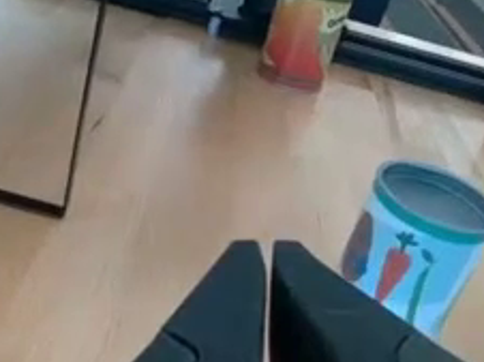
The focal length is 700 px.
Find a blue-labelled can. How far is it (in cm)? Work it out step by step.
Location: (427, 225)
Opposite edges: (364, 212), (469, 271)
Apparent size = √((469 − 364)² + (271 − 212)²) = 120 px
Real size ≈ 5.7 cm
Distance = focal length × real size / apparent size = 700 × 5.7 / 120 = 33.2 cm
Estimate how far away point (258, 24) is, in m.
0.75
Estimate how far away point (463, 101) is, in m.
0.76
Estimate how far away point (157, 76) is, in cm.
61.1
